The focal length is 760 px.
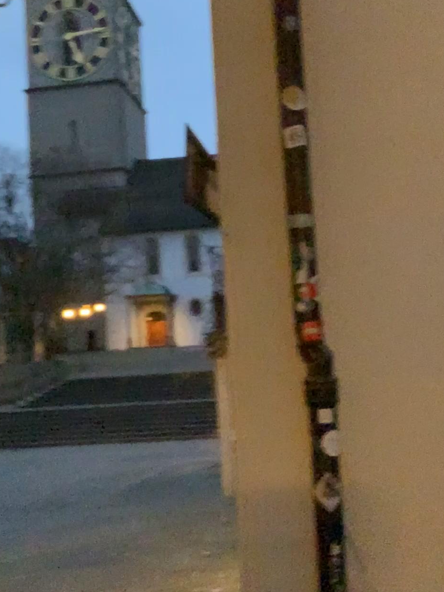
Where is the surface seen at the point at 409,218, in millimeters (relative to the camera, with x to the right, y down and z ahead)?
(695, -288, 2831)

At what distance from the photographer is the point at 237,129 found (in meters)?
2.90

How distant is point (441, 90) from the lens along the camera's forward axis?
2848mm

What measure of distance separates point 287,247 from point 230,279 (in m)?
0.25

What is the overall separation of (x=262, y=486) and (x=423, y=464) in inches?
23.3

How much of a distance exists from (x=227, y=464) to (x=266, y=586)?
1.51 ft

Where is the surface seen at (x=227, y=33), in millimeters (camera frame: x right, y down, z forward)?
(20, -1026, 2992)

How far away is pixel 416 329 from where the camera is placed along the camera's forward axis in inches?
110

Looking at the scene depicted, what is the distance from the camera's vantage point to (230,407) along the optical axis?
9.26 ft

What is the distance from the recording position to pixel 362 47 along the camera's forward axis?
2893 millimetres

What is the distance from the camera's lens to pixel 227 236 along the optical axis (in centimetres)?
291

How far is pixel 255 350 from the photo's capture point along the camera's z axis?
9.27ft

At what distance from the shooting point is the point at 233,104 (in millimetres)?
2928

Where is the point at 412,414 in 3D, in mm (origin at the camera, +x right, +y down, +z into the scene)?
(699, 436, 2784)

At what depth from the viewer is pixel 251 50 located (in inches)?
115
